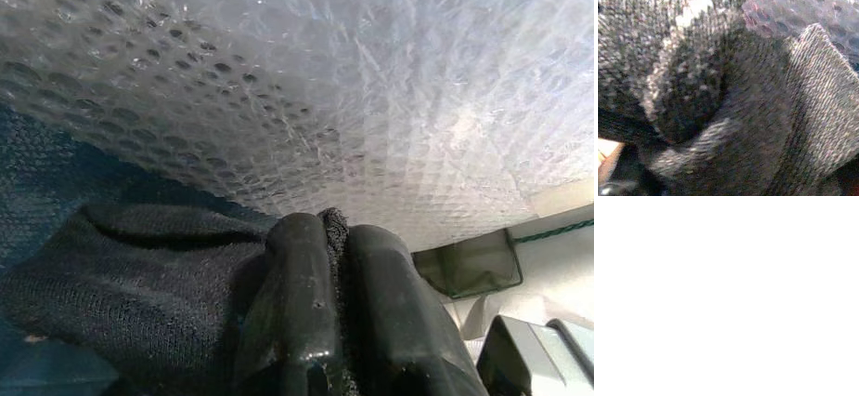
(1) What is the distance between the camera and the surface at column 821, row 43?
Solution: ~8.0 cm
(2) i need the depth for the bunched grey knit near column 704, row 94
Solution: ~5.2 cm
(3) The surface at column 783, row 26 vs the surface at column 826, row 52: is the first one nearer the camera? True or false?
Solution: False
